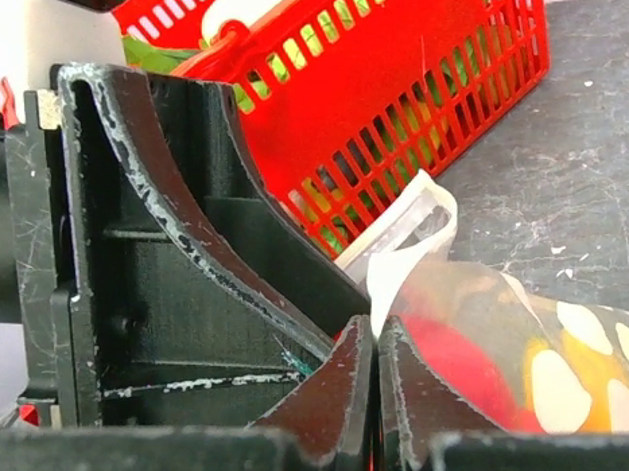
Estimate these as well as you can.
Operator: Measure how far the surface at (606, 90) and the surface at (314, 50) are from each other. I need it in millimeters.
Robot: 288 mm
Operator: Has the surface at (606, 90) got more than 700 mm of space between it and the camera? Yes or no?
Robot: no
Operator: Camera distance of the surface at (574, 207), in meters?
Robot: 0.453 m
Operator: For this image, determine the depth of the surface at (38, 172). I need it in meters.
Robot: 0.145 m
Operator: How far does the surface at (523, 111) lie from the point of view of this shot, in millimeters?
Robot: 561 mm
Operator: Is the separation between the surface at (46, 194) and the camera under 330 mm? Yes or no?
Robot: yes
